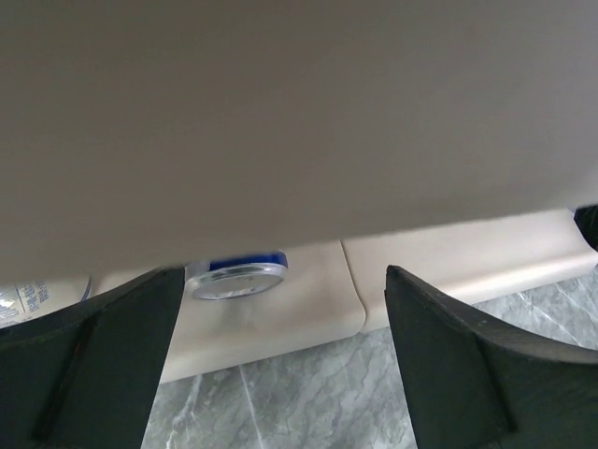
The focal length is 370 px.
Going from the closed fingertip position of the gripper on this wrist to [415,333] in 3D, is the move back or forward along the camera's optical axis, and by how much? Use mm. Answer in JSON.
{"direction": "back", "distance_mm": 39}

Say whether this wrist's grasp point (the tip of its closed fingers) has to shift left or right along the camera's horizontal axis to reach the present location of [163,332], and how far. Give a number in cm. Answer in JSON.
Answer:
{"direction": "left", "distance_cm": 4.1}

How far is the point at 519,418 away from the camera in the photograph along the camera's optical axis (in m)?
0.061

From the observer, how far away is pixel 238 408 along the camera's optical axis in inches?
8.16

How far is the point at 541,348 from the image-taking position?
2.64 inches

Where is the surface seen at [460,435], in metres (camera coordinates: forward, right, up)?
(0.080, 0.036, -0.046)

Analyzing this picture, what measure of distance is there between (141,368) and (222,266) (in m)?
0.060

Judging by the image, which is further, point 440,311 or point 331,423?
point 331,423

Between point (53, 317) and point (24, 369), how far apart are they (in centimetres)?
2.6

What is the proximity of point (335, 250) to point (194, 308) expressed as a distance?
9.4cm

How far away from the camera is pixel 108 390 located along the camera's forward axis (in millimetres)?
92

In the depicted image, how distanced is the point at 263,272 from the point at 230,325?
0.048m

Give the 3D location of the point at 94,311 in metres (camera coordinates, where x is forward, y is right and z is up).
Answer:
(0.090, -0.051, -0.021)

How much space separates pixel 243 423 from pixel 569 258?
0.280 metres

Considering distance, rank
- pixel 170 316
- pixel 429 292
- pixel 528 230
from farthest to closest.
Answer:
pixel 528 230 > pixel 170 316 > pixel 429 292

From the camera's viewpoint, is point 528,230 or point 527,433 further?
point 528,230

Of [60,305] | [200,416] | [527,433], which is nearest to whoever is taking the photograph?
[527,433]

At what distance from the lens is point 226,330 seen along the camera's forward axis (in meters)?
0.198

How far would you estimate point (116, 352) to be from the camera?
95 mm

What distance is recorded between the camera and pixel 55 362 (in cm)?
7.1

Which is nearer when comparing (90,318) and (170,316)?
(90,318)

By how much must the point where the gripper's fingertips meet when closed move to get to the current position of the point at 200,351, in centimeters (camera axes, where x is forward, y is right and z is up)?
(4.0, -4.5, -4.7)

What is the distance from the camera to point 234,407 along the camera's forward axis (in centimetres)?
20.7

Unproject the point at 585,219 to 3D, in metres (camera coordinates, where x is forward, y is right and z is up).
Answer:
(0.313, 0.249, 0.007)

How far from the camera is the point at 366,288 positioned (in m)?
0.233

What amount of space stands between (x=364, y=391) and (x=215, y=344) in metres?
0.104

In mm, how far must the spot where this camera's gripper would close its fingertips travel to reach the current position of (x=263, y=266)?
22
